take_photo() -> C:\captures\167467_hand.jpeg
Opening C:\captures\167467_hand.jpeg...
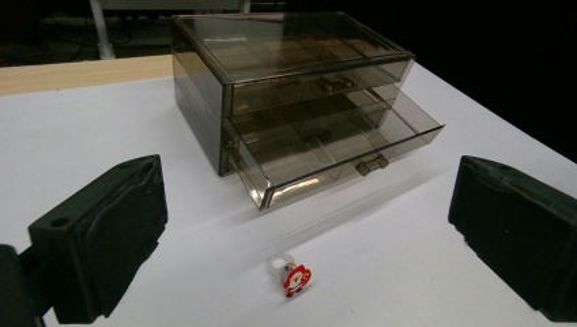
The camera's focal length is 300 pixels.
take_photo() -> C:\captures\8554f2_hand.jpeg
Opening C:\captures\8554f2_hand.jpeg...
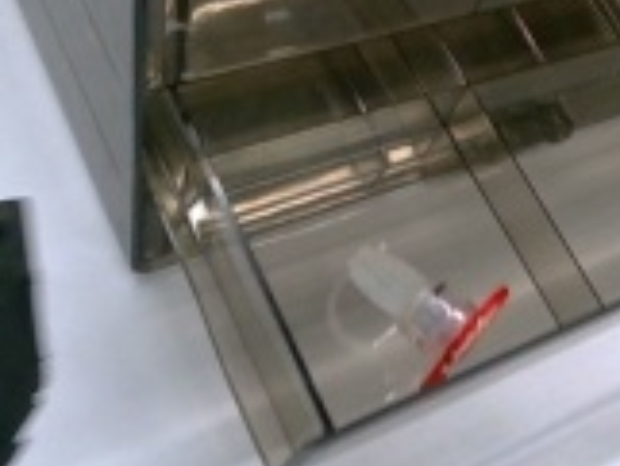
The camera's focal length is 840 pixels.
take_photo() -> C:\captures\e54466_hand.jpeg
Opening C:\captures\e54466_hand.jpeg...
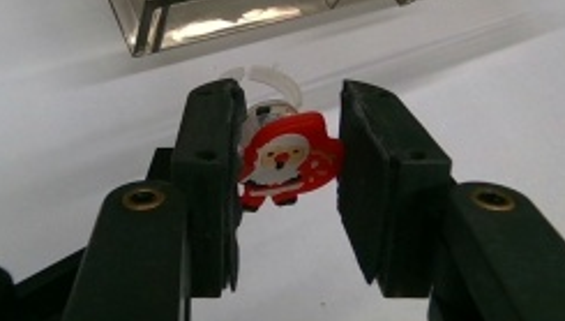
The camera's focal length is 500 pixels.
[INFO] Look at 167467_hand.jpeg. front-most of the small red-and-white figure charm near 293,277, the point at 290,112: the small red-and-white figure charm near 293,277
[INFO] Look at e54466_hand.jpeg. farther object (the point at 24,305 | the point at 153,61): the point at 153,61
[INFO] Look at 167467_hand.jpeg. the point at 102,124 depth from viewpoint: 0.309 m
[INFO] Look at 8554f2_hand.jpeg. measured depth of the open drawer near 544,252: 0.244 m
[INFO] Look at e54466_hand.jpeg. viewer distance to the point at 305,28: 0.223 m
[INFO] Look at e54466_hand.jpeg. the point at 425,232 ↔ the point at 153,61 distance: 0.141 m
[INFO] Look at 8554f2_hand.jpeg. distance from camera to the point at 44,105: 0.246 m
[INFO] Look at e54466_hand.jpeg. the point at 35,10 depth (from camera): 0.185 m
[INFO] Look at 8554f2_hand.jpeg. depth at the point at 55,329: 0.212 m
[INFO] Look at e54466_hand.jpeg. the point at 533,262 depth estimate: 0.064 m
